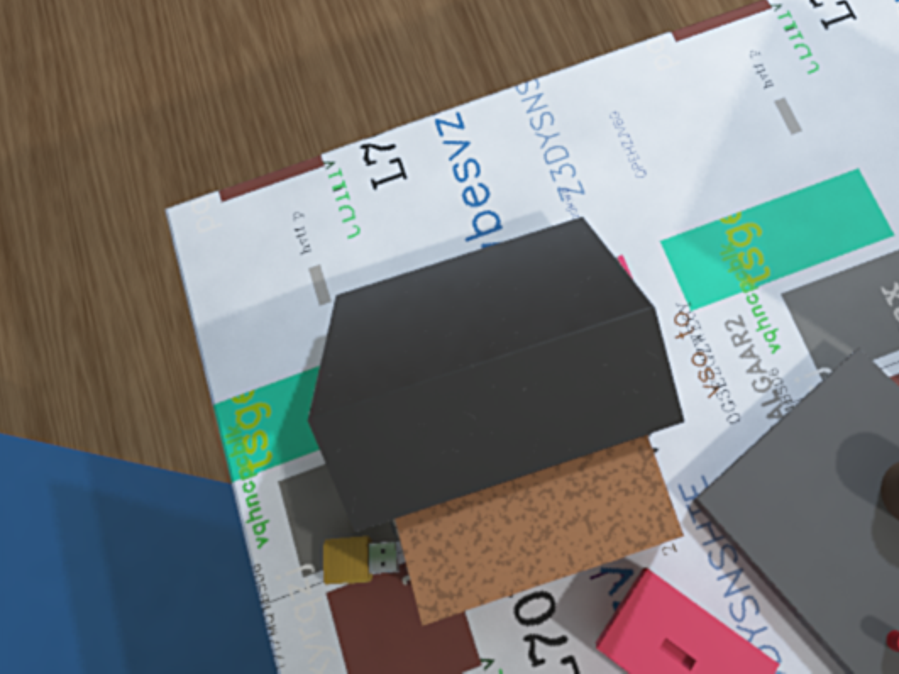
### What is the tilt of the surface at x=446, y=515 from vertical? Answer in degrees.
90 degrees

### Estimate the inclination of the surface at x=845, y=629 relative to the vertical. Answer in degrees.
90 degrees

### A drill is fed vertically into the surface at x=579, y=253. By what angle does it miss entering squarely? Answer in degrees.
52 degrees

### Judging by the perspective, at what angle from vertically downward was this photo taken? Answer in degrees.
16 degrees

